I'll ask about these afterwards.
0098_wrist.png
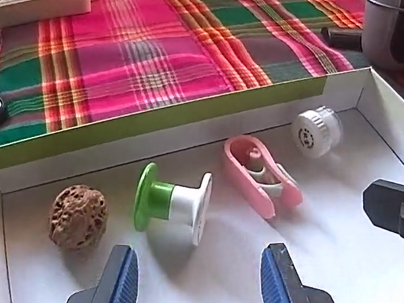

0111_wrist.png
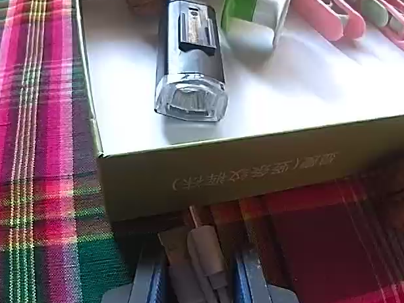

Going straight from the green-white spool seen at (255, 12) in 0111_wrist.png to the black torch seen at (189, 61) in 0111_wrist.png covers 2.3 inches.
